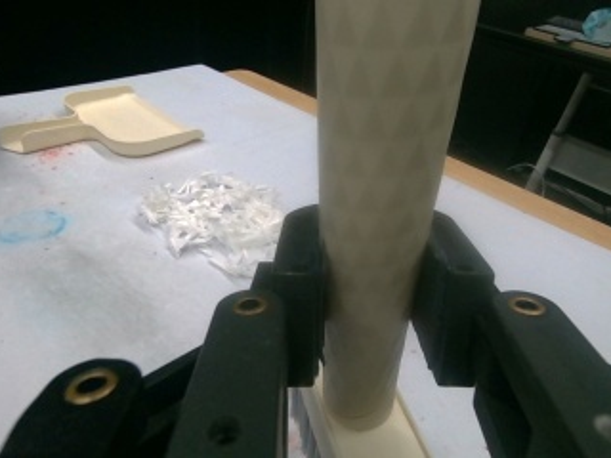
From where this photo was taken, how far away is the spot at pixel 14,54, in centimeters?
Approximately 94.3 cm.

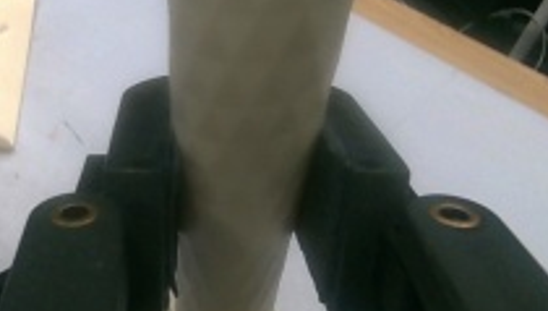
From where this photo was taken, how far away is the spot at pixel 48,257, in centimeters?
Approximately 6.1 cm.

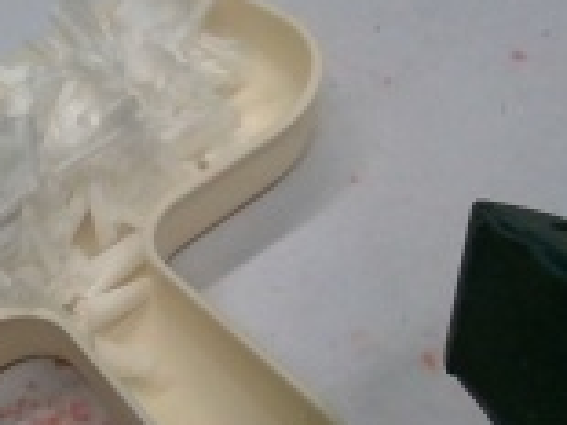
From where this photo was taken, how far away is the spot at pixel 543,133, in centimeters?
Approximately 21.0 cm.

